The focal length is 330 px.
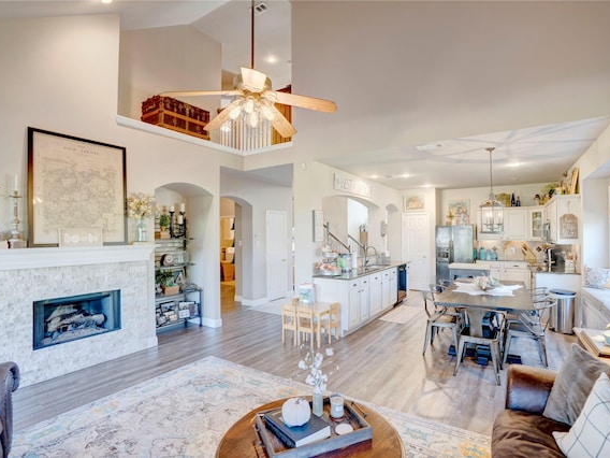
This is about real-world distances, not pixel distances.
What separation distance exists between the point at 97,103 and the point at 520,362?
620 cm

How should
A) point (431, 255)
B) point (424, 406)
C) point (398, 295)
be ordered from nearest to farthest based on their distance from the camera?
point (424, 406), point (398, 295), point (431, 255)

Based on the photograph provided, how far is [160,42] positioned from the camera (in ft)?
18.9

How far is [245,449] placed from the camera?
1.72 metres

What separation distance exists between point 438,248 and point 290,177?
4.27 meters

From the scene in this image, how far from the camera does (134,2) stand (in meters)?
4.38

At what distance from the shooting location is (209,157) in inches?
224

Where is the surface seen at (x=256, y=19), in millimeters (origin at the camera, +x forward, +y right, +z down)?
(5845, -854, -3670)

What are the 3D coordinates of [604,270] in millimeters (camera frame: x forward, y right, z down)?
(4494, 4174, 577)

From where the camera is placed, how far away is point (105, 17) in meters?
4.43

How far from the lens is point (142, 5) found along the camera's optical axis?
179 inches

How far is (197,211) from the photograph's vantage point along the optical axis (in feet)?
19.4

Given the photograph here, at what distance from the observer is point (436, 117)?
4.27 m

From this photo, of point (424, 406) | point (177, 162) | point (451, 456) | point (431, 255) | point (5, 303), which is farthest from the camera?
point (431, 255)

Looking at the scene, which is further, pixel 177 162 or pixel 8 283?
pixel 177 162

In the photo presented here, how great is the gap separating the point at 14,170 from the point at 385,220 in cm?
703

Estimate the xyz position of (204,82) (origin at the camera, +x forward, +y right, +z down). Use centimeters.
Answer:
(645, -193, -283)

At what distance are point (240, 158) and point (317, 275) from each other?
2.64 meters

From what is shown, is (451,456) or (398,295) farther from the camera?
(398,295)

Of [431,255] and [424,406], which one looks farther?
[431,255]

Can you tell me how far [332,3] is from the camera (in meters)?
5.16

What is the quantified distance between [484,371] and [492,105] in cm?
311

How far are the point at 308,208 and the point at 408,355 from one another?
2588 millimetres
